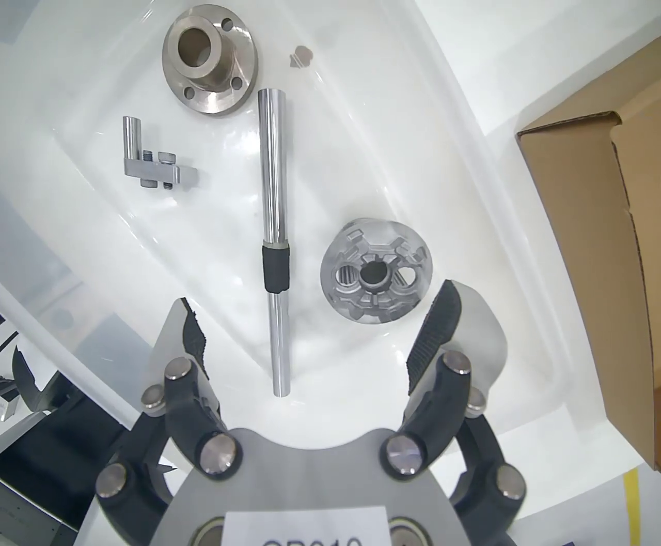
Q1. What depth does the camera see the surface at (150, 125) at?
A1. 172 mm

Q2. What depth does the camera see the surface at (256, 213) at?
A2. 194 mm

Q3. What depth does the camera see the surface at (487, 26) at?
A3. 141 mm

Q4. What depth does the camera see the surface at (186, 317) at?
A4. 100 mm

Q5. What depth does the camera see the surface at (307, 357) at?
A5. 235 mm

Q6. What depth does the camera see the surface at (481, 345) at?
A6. 79 mm

